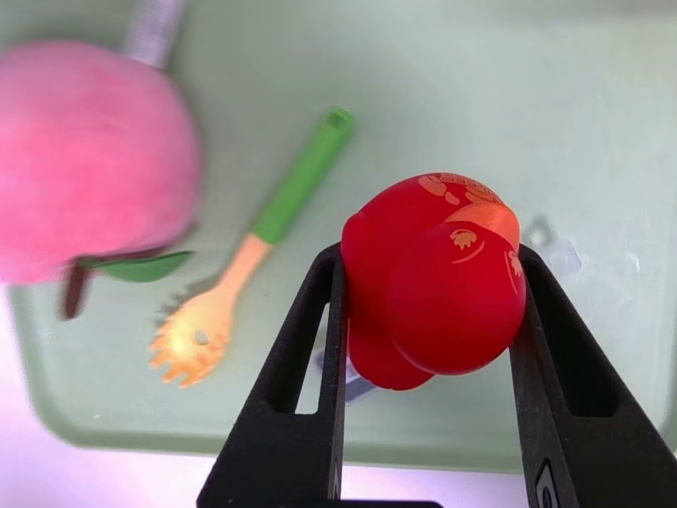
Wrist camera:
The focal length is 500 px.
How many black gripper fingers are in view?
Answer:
Two
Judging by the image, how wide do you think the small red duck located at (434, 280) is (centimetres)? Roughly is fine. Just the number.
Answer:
4
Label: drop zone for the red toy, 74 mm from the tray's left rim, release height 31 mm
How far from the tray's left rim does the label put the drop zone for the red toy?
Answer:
74 mm
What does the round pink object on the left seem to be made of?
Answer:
Soft plush fabric
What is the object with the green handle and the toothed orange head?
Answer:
A pasta spoon
